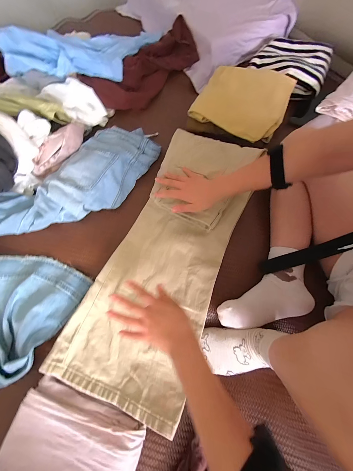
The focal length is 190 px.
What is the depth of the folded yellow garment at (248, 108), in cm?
57.0
